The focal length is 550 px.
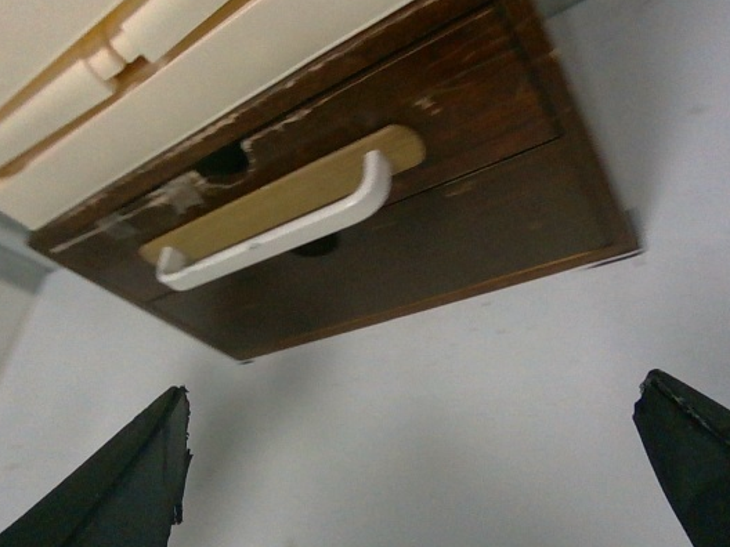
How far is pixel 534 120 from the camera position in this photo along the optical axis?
0.266 m

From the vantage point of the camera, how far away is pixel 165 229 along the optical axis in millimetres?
343

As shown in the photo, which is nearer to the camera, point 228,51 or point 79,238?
point 228,51

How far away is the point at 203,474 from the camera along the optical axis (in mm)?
471

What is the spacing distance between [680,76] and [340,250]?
0.936 ft

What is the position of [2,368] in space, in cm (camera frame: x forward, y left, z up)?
(81.9, 55.7, -14.5)

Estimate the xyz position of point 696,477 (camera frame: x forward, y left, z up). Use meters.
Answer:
(0.087, -0.051, -0.032)

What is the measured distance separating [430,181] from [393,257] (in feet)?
0.249

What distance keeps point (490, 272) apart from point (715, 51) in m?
0.234

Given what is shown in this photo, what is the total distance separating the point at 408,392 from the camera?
0.400m

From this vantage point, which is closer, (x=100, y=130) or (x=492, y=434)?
(x=100, y=130)

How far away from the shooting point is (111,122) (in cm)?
27.6

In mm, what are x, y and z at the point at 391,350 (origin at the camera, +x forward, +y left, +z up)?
(427, -20, -59)

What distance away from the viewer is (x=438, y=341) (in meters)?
0.407

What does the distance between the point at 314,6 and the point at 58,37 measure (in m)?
0.115

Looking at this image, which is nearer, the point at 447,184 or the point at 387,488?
the point at 447,184

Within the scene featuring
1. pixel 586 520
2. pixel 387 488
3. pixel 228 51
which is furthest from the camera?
pixel 387 488

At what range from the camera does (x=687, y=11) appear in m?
0.435

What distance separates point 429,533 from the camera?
34.1 centimetres

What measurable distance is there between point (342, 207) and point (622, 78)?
0.298m

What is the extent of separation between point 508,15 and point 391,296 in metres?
0.225

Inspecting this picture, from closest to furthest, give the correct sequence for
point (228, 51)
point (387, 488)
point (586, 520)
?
point (228, 51), point (586, 520), point (387, 488)

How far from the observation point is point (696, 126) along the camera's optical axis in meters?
0.381
